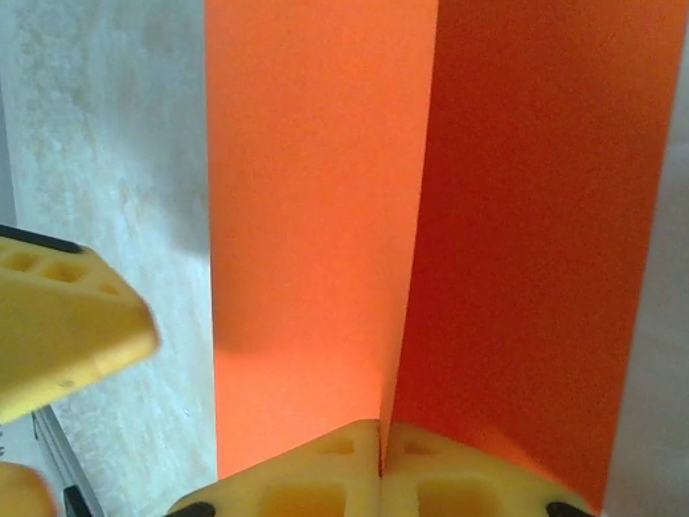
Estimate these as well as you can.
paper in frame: yes
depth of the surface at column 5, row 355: 15.0 centimetres
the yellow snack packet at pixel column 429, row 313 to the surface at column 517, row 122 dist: can't see any yellow snack packet
